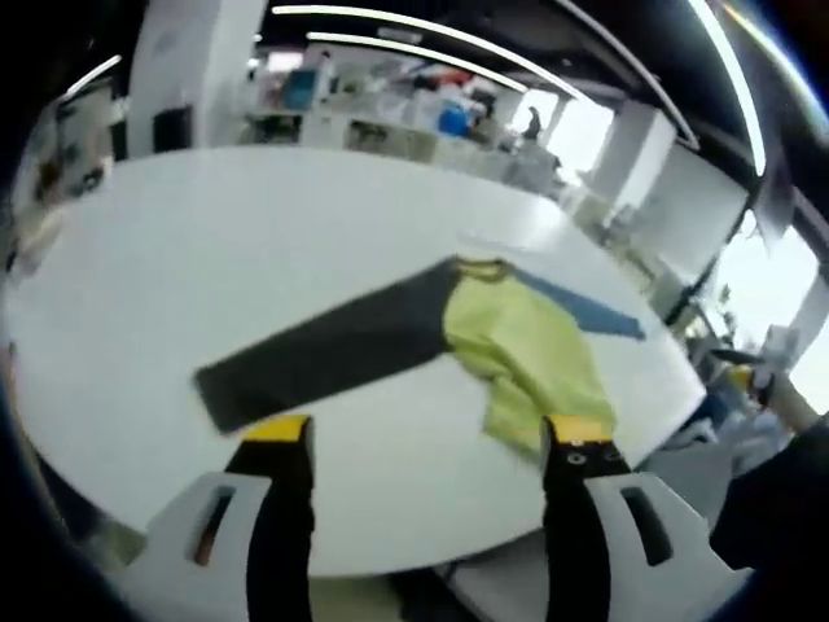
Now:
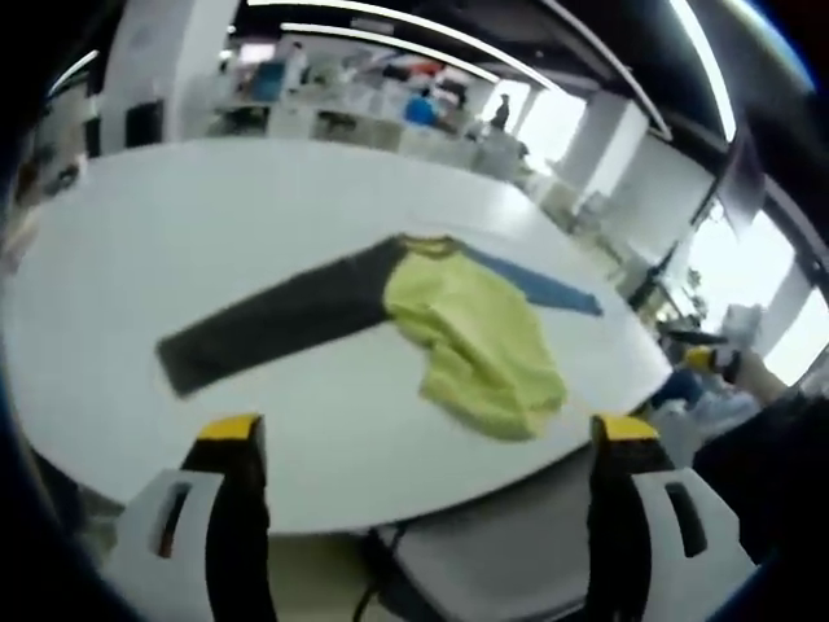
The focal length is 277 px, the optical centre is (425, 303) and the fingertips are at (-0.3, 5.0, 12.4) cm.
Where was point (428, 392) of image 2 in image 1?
[492, 429]
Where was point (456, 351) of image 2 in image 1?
[517, 385]
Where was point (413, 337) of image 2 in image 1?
[475, 370]
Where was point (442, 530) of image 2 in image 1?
[497, 565]
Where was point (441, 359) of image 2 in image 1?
[503, 394]
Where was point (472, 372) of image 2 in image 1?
[532, 406]
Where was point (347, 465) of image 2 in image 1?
[406, 507]
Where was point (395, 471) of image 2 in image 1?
[455, 510]
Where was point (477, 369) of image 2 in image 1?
[536, 403]
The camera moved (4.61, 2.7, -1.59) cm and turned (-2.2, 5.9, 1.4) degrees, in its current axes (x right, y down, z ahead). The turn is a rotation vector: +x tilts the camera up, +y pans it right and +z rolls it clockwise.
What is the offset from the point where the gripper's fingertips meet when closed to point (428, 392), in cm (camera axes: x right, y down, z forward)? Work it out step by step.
Match in image 1: (492, 429)
Lens distortion: too large to triangulate
Estimated depth ≈ 32.0 cm
Right of the camera ≈ 0.4 cm
Down from the camera ≈ 10.6 cm
Offset = (right, down, depth) - fingertips = (0.4, 10.6, 32.0) - (-0.3, 5.0, 12.4) = (0.7, 5.6, 19.6) cm
Would the fingertips close on that exact spot? no
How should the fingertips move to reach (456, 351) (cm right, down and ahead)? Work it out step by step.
Match in image 1: (517, 385)
Lens distortion: too large to triangulate
Estimated depth ≈ 36.7 cm
Right of the camera = (x - centre x) * depth / focal length = (456 - 425) * 36.7 / 277 = 4.1 cm
Down from the camera = (y - centre y) * depth / focal length = (351 - 303) * 36.7 / 277 = 6.4 cm
Offset = (right, down, depth) - fingertips = (4.1, 6.4, 36.7) - (-0.3, 5.0, 12.4) = (4.4, 1.4, 24.3) cm
Would the fingertips close on that exact spot? no
